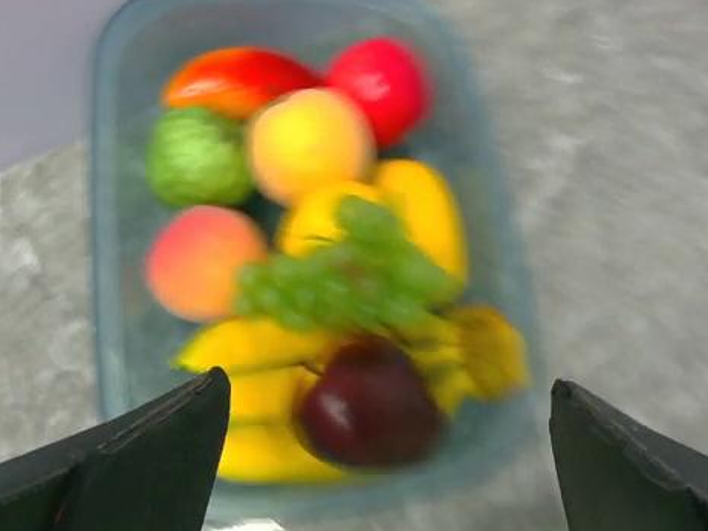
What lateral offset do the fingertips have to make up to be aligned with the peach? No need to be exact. 12 centimeters to the left.
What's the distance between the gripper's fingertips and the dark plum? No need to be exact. 16 centimeters.
